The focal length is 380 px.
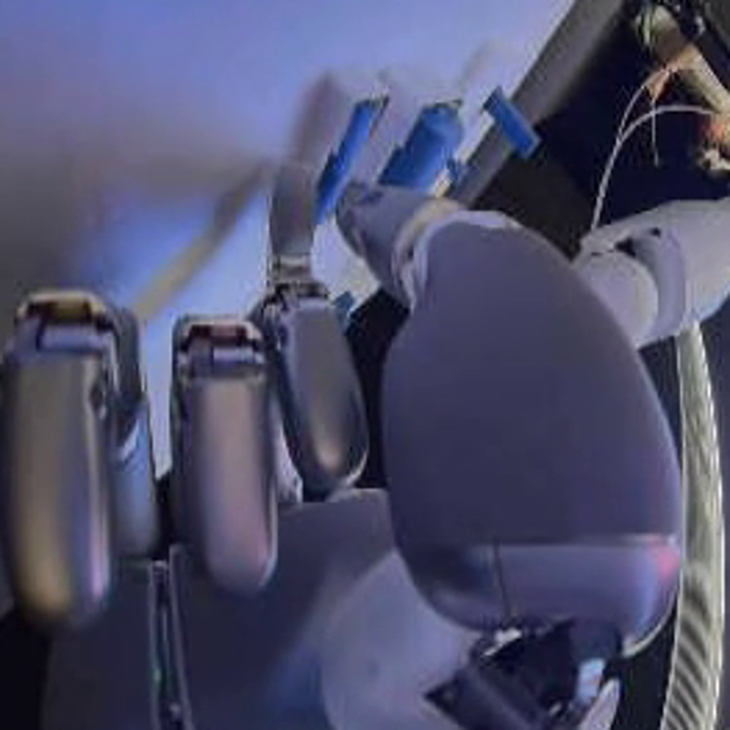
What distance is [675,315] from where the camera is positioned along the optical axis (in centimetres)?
30.5

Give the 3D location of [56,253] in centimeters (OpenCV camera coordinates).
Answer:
(-7.4, -1.8, 7.0)

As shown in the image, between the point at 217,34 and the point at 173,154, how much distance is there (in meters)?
0.027

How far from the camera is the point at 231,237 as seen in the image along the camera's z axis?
0.423 feet

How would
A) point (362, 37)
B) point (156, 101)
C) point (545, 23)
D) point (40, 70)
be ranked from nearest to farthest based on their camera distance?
point (40, 70)
point (156, 101)
point (362, 37)
point (545, 23)

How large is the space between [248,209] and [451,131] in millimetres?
84

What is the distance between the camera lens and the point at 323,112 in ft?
0.357

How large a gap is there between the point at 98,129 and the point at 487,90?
0.774 feet

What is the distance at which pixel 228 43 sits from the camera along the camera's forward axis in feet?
0.216

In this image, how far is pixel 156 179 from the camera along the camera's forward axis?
8.0cm

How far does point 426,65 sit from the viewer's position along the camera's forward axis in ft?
0.446

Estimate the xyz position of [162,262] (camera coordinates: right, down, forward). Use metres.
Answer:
(-0.065, -0.024, 0.107)

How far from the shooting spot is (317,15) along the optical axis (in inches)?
3.04

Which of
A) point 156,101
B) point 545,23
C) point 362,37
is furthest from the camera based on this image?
point 545,23

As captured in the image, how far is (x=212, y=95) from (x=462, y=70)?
0.477ft

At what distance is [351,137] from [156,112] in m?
0.062

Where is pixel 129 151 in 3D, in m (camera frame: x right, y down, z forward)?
(-0.053, -0.036, 0.067)

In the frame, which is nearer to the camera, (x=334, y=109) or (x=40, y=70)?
(x=40, y=70)

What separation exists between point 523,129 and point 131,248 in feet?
0.770

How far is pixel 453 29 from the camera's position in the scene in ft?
0.422

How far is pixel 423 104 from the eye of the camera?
124 mm

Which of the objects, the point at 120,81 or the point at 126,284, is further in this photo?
the point at 126,284

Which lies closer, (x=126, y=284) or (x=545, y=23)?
(x=126, y=284)
